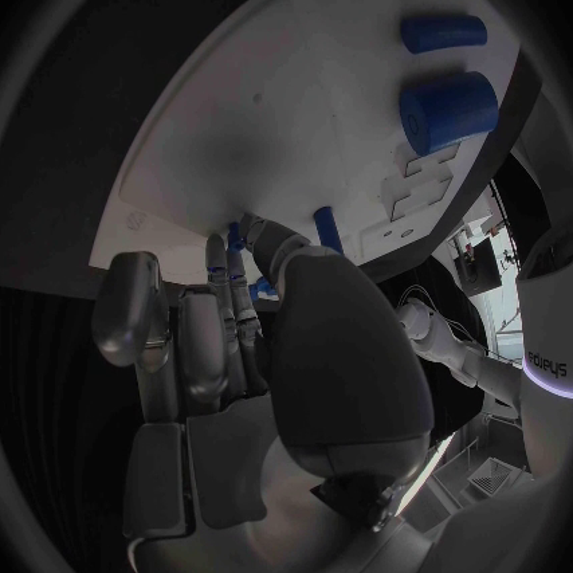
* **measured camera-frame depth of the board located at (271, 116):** 2.6 inches
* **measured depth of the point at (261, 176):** 3.7 inches
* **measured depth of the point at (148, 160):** 2.4 inches
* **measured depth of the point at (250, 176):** 3.7 inches
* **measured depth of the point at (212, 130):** 2.5 inches
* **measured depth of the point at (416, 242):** 13.7 inches
